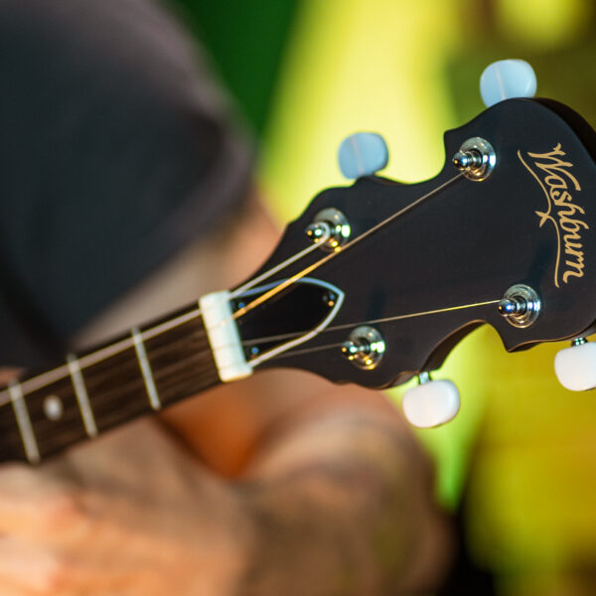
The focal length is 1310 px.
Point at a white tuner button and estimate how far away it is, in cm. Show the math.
Pixel: (431, 403)
Edge pixels: (403, 413), (458, 393)
Size in the image = √((458 - 403)² + (413 - 393)²) = 59 px
Physical size ≈ 2.1 cm
Depth = focal length · physical size / size in the image = 1310 · 2.1 / 59 = 46.6 cm
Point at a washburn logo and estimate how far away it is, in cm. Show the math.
Pixel: (560, 209)
Edge pixels: (548, 152), (575, 276)
Size in the image = √((575 - 548)² + (276 - 152)²) = 127 px
Physical size ≈ 4.2 cm
Depth = focal length · physical size / size in the image = 1310 · 4.2 / 127 = 43.3 cm
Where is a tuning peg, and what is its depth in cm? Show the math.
Pixel: (507, 80)
Edge pixels: (480, 88), (534, 74)
Size in the image = √((534 - 480)² + (88 - 74)²) = 56 px
Physical size ≈ 1.9 cm
Depth = focal length · physical size / size in the image = 1310 · 1.9 / 56 = 44.4 cm
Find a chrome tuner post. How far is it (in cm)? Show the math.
Pixel: (520, 305)
Edge pixels: (513, 325), (527, 286)
Size in the image = √((527 - 513)² + (325 - 286)²) = 41 px
Physical size ≈ 1.4 cm
Depth = focal length · physical size / size in the image = 1310 · 1.4 / 41 = 44.7 cm
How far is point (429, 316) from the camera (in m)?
0.481
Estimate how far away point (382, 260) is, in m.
0.497
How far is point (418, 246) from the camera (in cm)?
48.5
